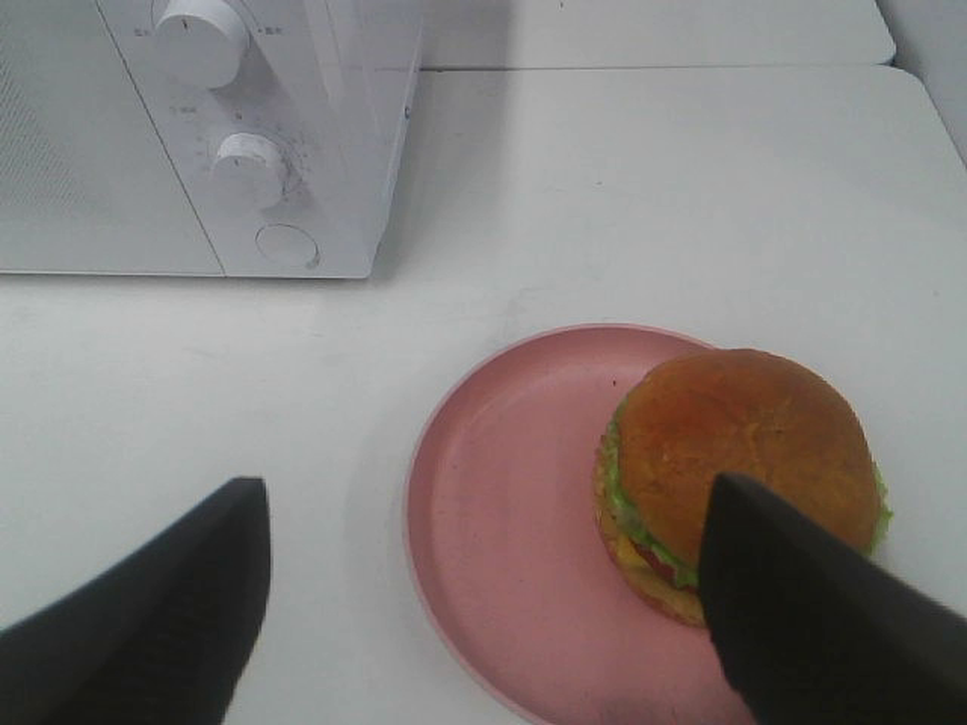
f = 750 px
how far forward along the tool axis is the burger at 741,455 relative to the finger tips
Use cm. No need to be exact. 15 centimeters
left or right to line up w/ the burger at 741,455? right
